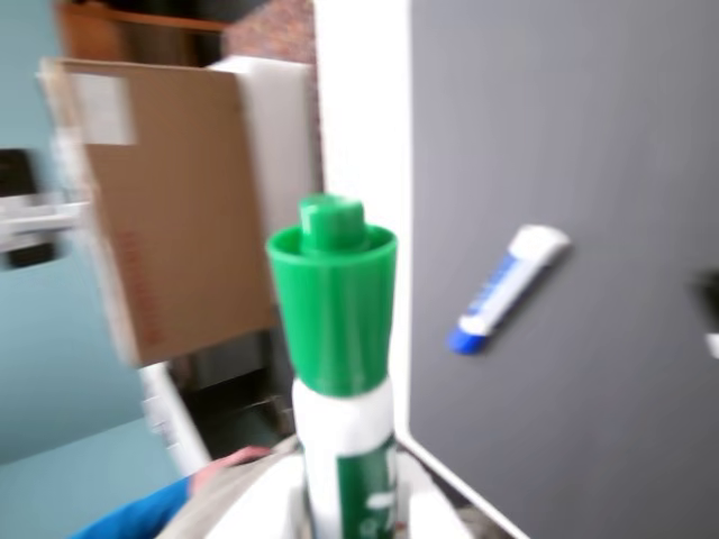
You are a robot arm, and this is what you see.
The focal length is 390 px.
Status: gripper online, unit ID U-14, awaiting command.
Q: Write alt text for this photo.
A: A wrist camera view of a green-capped marker in front, with a grey surface on one side and a cardboard box on the other.
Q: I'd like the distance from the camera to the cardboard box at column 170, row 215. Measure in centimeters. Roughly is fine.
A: 58
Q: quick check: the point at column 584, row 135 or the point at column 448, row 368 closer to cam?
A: point at column 584, row 135
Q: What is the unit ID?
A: U-14
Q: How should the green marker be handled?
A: Grip its barrel gently, keeping the cap on.
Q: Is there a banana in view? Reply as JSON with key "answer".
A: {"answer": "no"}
